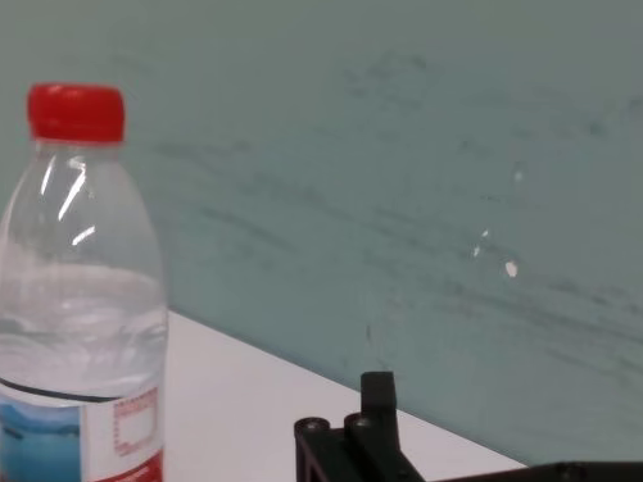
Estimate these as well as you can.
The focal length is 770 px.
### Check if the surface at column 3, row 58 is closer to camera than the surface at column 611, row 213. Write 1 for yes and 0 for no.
0

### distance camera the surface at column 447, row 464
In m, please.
The camera sees the surface at column 447, row 464 at a depth of 0.485 meters.

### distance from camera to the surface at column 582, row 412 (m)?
From the viewpoint of this photo, the surface at column 582, row 412 is 0.466 meters away.

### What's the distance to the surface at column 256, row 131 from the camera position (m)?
The distance from the camera to the surface at column 256, row 131 is 0.616 meters.

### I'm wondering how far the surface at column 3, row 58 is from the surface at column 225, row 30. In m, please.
The 3D distance between the surface at column 225, row 30 and the surface at column 3, row 58 comes to 0.348 meters.

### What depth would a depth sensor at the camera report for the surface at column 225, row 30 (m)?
The distance between the lens and the surface at column 225, row 30 is 0.621 meters.

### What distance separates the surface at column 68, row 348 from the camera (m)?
The image puts the surface at column 68, row 348 at a depth of 0.269 meters.

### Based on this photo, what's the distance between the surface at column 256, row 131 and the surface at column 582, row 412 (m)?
The actual distance between the surface at column 256, row 131 and the surface at column 582, row 412 is close to 0.321 meters.

